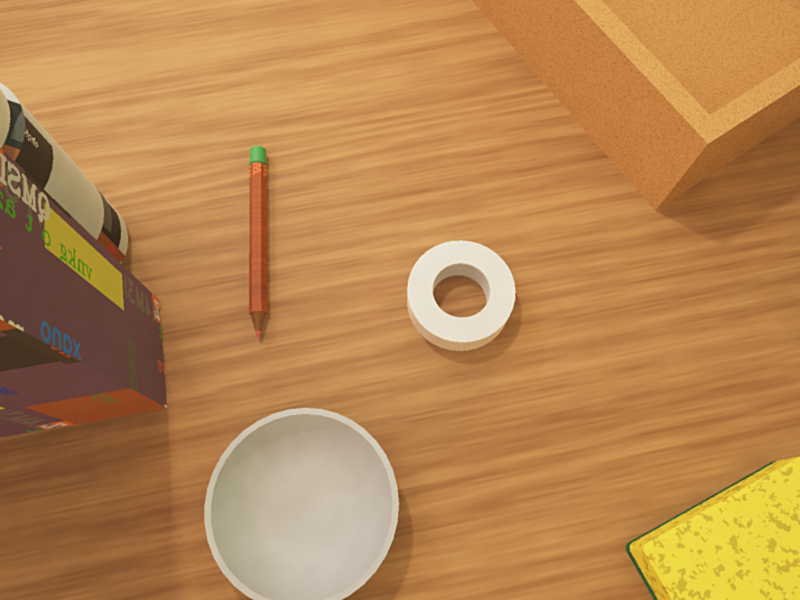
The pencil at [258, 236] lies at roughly 15.6 inches from the camera.
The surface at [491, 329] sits 14.5 inches from the camera.
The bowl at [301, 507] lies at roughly 13.9 inches from the camera.
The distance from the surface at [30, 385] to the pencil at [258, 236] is 5.9 inches.
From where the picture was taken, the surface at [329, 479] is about 14.1 inches away.
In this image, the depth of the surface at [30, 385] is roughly 11.4 inches.
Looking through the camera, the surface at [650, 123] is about 14.6 inches away.
